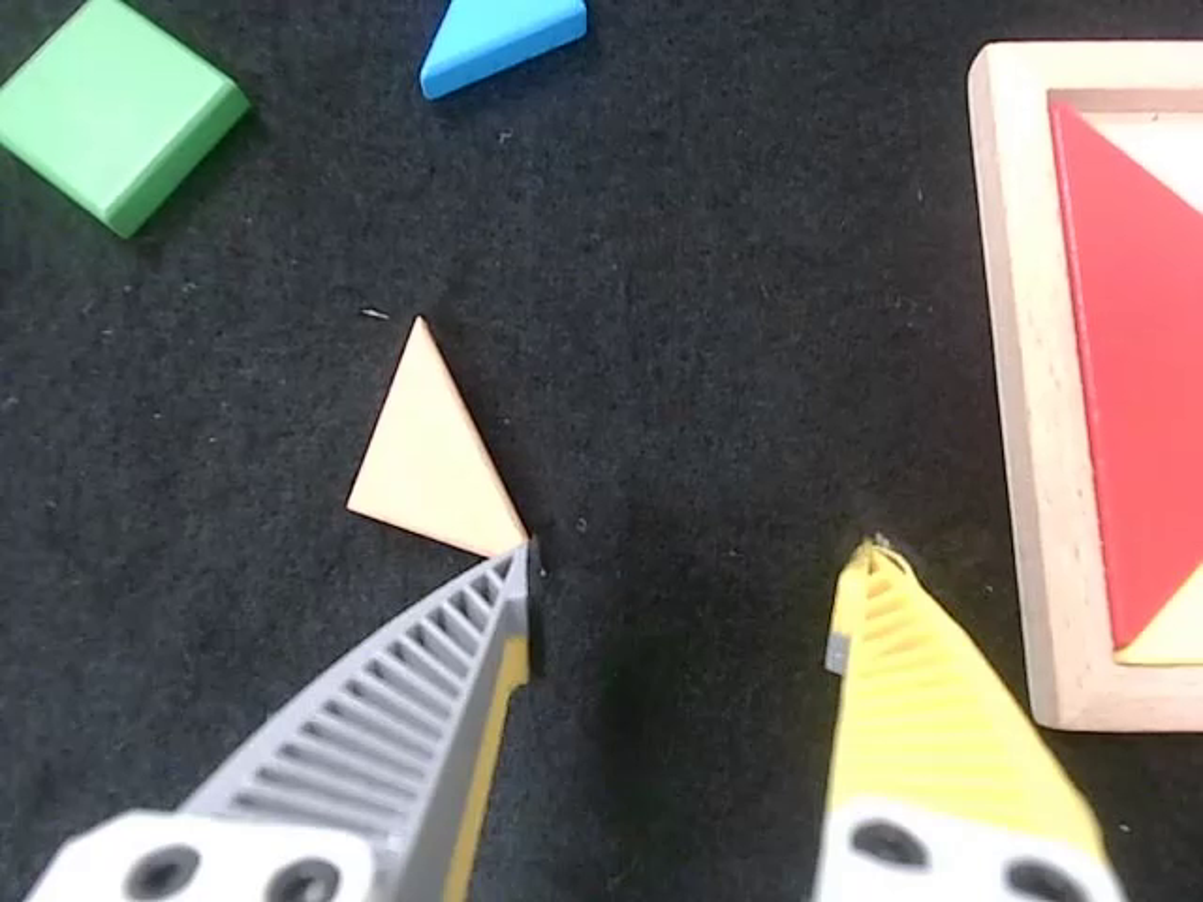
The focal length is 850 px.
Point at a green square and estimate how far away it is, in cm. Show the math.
Pixel: (117, 109)
Edge pixels: (42, 45), (187, 177)
Size in the image = √((187 − 42)² + (177 − 45)²) = 196 px
Real size ≈ 3.7 cm
Distance from the camera = focal length × real size / size in the image = 850 × 3.7 / 196 = 16.0 cm
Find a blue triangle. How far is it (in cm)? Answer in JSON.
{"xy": [502, 38], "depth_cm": 16.0}
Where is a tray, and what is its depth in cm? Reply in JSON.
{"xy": [1025, 376], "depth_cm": 14.4}
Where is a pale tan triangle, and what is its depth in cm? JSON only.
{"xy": [433, 461], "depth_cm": 14.1}
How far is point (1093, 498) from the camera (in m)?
0.14
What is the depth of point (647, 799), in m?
0.14
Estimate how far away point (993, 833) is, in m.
0.07
